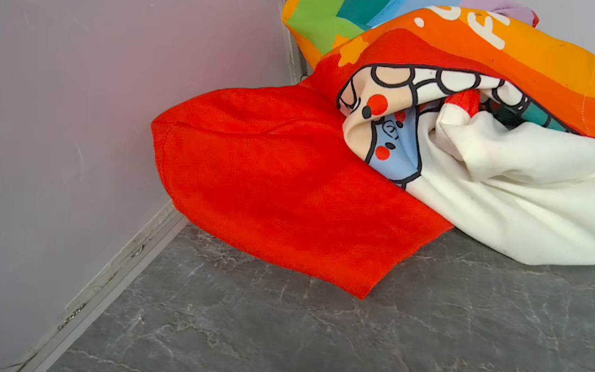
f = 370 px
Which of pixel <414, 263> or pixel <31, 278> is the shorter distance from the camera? Pixel <414, 263>
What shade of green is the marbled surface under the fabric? It's gray, not green.
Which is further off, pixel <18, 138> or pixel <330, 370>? Pixel <18, 138>
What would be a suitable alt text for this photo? Colorful crumpled fabric with cartoon designs lies on a gray marbled surface beside a pale wall.
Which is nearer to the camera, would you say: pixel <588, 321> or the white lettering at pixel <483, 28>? Pixel <588, 321>
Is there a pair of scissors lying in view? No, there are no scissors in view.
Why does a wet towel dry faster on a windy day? Wind carries away the moist air near the towel, so its water evaporates more quickly.
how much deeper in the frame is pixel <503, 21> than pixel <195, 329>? 3.5cm
